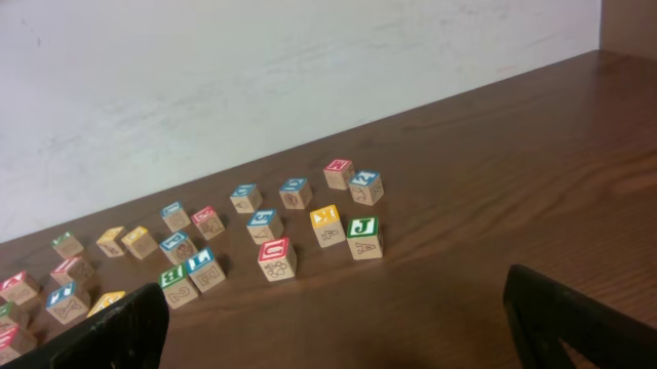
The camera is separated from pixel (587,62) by 568 mm.
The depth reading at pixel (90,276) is 456 mm.
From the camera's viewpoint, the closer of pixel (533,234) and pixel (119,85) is pixel (533,234).
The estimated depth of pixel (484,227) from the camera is 326 mm.
